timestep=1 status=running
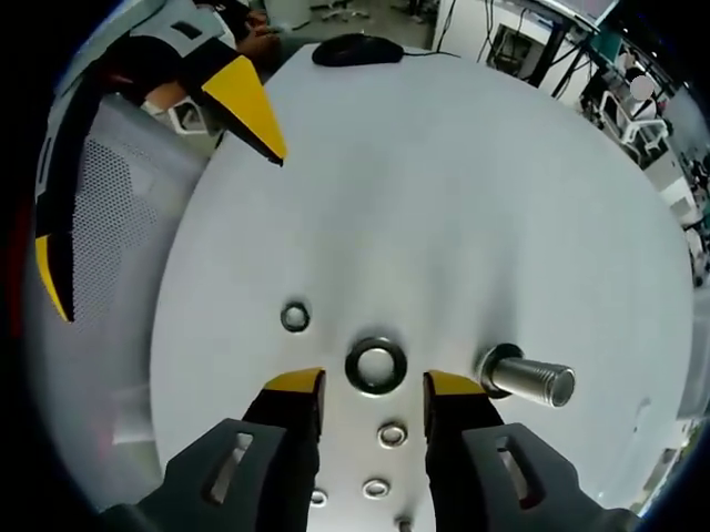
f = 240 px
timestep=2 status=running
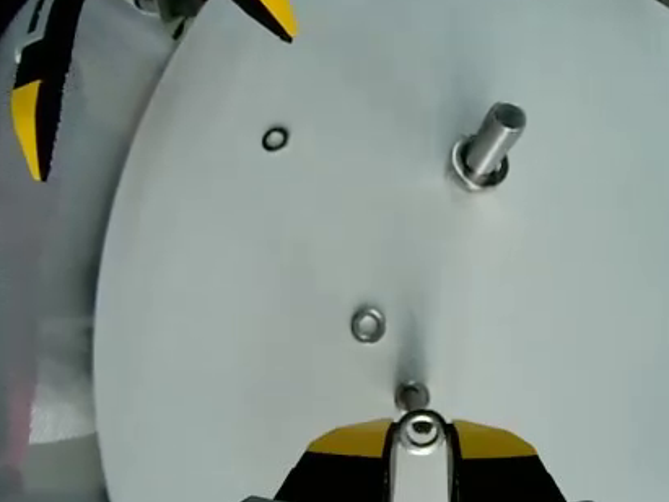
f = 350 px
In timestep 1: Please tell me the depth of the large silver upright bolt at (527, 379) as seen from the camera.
80 millimeters
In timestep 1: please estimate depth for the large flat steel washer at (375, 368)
130 millimeters
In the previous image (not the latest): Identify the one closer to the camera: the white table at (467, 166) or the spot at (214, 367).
the spot at (214, 367)
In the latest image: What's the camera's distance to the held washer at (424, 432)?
112 millimeters
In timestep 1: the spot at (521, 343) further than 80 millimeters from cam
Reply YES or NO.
YES
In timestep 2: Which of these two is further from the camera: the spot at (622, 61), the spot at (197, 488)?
the spot at (622, 61)
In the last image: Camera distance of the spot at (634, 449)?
145 millimeters
